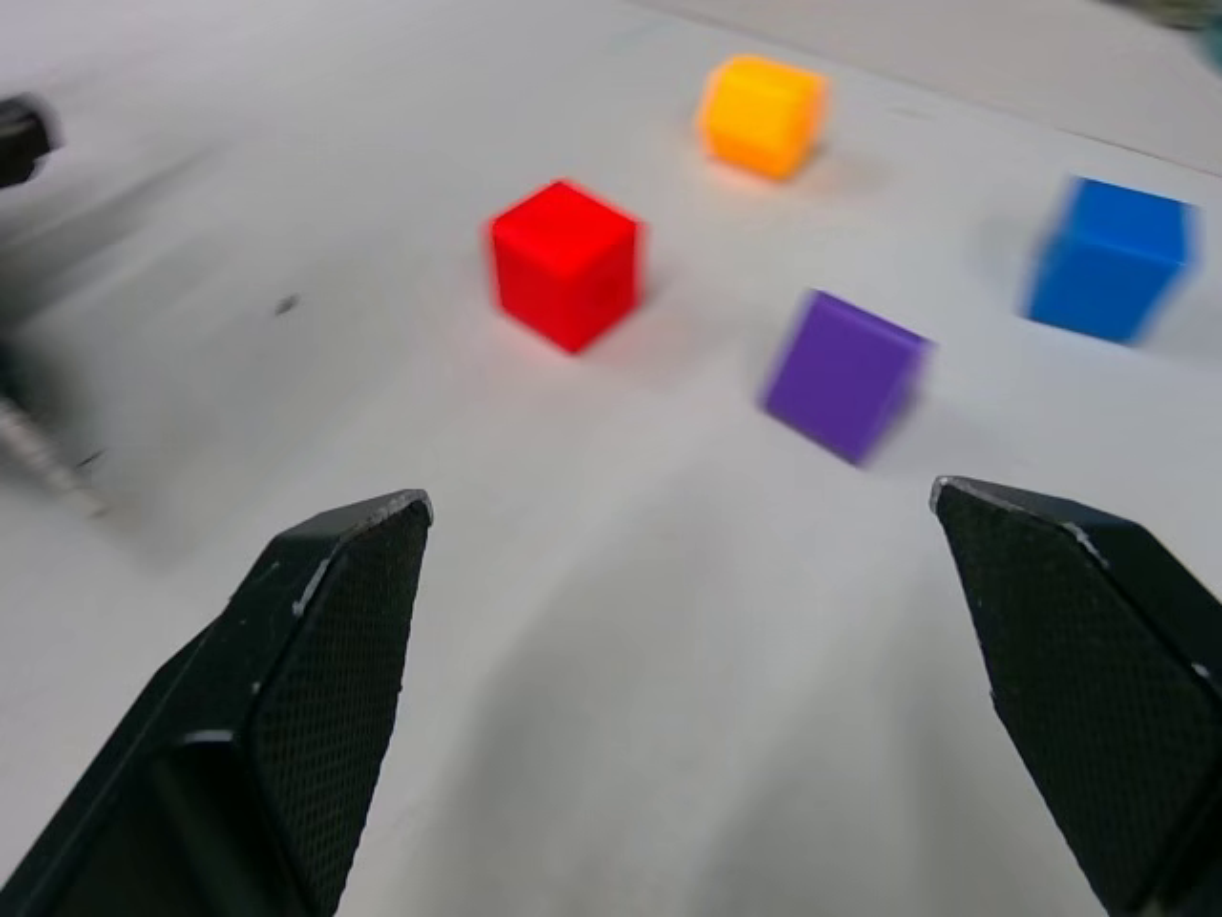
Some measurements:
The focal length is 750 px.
The real-world width of the red block seen at (562, 247) is close to 43 mm.
For the purple block seen at (846, 377), the width is 29 mm.
The estimated width of the small yellow-orange plastic cube seen at (766, 106) is 40 mm.
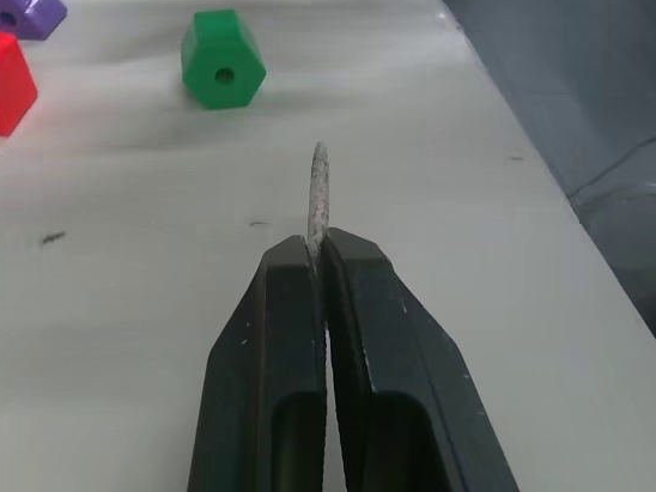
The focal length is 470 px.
The real-world width of the small green plastic block seen at (223, 70) is close to 30 mm.
